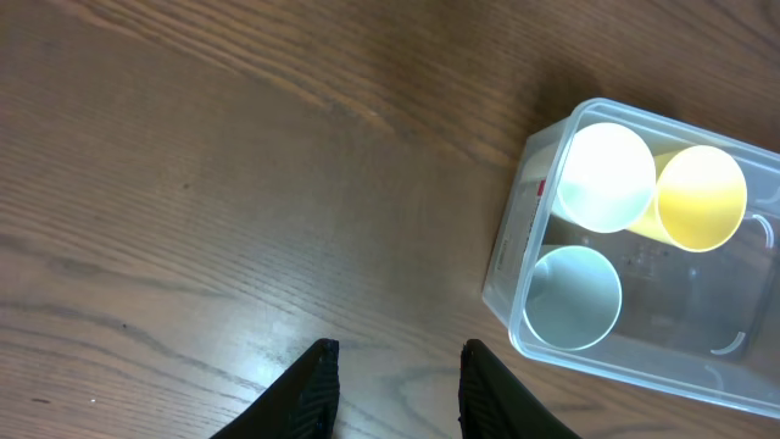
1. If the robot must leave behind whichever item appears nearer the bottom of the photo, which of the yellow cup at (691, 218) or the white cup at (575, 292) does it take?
The yellow cup
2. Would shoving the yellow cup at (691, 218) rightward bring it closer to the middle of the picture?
No
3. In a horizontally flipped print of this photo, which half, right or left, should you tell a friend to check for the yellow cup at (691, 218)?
Left
